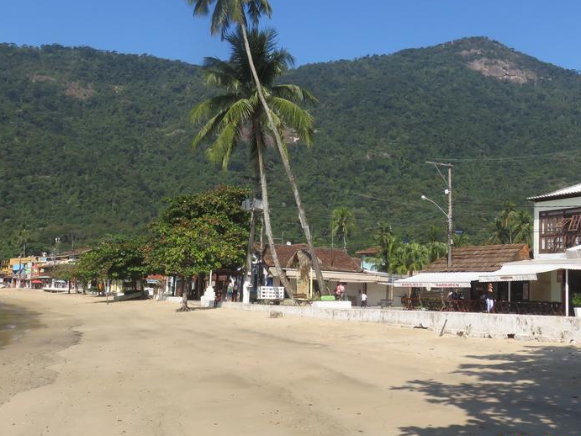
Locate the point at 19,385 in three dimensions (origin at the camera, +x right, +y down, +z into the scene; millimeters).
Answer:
(-5175, 3188, 12745)

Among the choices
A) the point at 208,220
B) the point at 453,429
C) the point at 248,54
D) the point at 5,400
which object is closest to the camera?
the point at 453,429

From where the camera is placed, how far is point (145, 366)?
14310 mm

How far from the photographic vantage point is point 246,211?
4207 cm

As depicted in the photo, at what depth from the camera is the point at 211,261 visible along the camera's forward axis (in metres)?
37.9

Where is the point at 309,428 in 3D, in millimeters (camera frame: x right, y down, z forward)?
(226, 2428, 7697)

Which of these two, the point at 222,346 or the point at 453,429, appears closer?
the point at 453,429

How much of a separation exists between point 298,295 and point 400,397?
108 feet

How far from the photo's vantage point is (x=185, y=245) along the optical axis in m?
37.2

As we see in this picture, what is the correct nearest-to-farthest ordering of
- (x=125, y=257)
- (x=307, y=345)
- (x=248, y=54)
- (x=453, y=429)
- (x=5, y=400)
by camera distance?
(x=453, y=429), (x=5, y=400), (x=307, y=345), (x=248, y=54), (x=125, y=257)

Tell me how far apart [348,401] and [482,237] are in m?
71.4

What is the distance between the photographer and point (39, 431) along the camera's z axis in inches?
334

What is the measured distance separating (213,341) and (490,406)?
12.0 meters

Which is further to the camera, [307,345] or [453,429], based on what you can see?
[307,345]

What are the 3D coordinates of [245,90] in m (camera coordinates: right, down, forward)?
(-2.29, -6.57, 33.17)

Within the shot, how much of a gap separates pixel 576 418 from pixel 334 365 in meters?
5.88

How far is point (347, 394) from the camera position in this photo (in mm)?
9656

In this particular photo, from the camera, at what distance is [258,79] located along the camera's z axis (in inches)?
1241

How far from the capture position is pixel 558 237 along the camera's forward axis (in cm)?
3270

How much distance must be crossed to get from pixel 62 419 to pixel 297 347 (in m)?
7.92

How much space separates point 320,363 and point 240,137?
20.2m

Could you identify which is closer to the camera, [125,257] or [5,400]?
[5,400]

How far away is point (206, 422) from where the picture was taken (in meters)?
8.35
